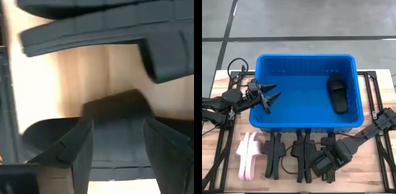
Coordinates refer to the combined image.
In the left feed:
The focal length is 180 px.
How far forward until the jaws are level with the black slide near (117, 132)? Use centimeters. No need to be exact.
5

